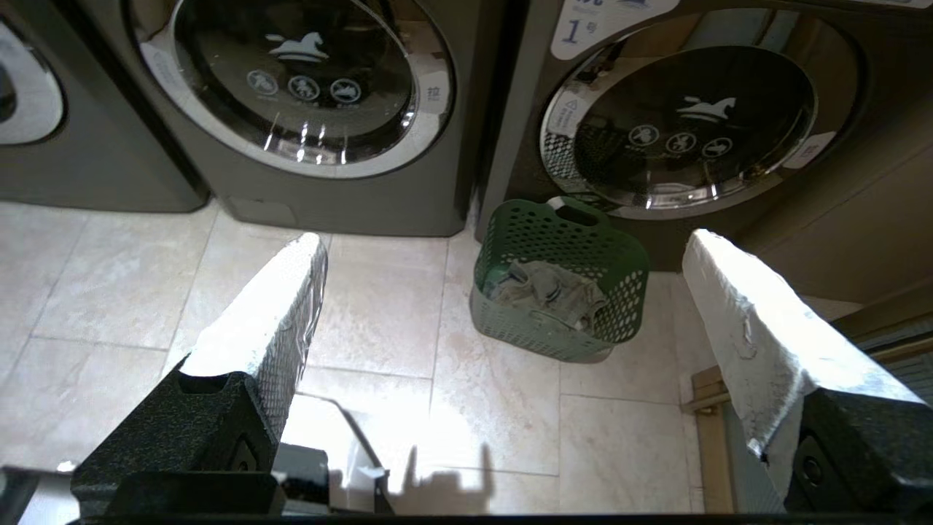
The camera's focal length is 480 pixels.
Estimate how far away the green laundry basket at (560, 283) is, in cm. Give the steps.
True size ≈ 39.4 cm
Edges: (538, 353), (586, 206)
Size in pixels = √((586 − 538)² + (353 − 206)²) = 155 px
Depth = focal length × true size / size in pixels = 480 × 39.4 / 155 = 122.0 cm
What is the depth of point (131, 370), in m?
1.16
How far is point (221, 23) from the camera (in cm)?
76.0
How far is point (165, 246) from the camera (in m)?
1.30
